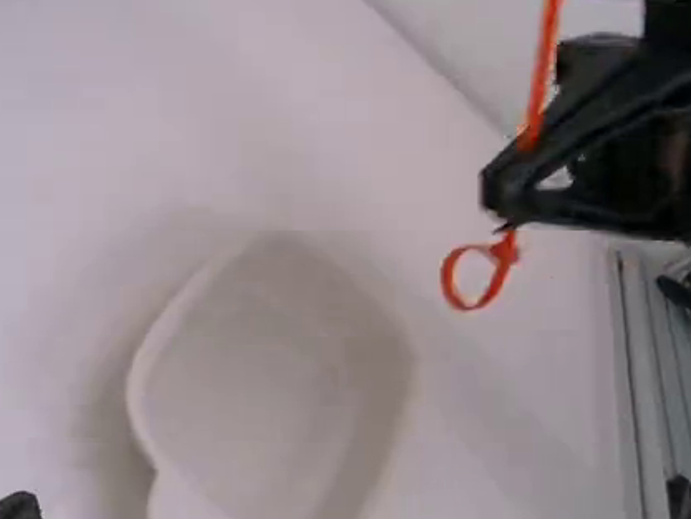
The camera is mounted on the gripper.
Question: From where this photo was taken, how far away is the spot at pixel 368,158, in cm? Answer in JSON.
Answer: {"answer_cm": 60.6}

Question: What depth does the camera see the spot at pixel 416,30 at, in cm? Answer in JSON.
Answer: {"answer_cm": 85.9}

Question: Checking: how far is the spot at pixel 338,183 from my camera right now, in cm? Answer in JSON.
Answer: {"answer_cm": 54.9}

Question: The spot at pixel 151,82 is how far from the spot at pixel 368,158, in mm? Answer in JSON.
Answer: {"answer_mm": 212}

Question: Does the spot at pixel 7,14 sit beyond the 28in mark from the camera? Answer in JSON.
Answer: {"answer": false}

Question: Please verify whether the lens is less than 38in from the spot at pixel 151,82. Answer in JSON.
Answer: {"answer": true}

